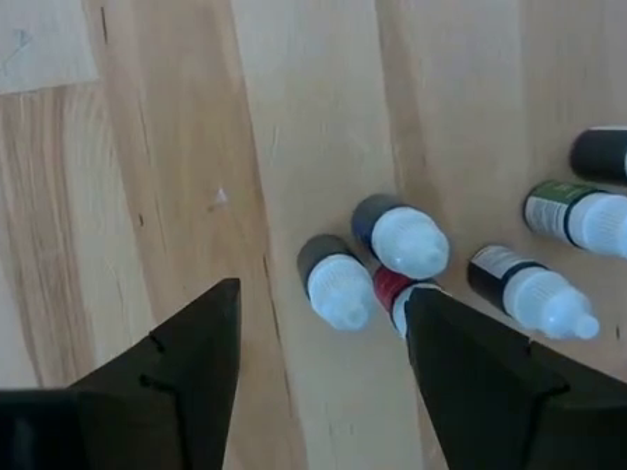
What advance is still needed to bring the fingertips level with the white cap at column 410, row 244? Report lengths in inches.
0.3 inches
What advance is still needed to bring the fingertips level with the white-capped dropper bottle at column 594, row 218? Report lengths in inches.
0.8 inches
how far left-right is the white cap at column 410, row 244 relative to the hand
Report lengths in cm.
Right by 2.0 centimetres
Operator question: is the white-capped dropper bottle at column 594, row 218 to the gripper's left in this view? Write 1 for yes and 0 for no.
0
